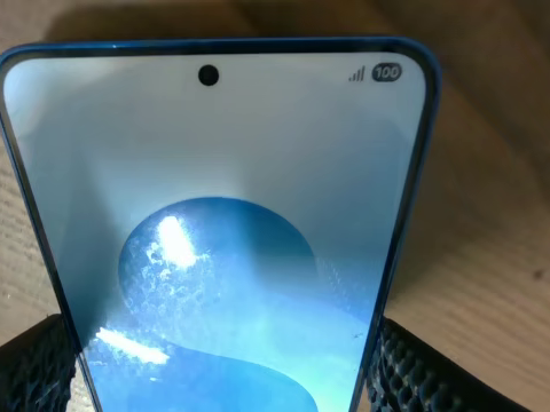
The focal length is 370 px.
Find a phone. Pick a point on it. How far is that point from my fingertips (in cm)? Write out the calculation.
Where the fingertips would meet: pixel (221, 337), depth ~ 9.5 cm
Phone: pixel (215, 156), depth ~ 6.8 cm
Forward = object depth - fingertip depth = 6.8 - 9.5 = -2.7 cm
Right of the fingertips ~ -0.1 cm
Down from the fingertips ~ -4.3 cm
Distance = sqrt(forward**2 + right**2 + down**2) = sqrt((-2.7)**2 + (-0.1)**2 + (-4.3)**2) = 5.1 cm
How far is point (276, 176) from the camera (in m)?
0.07
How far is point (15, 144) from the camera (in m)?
0.07
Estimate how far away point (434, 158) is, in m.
0.08
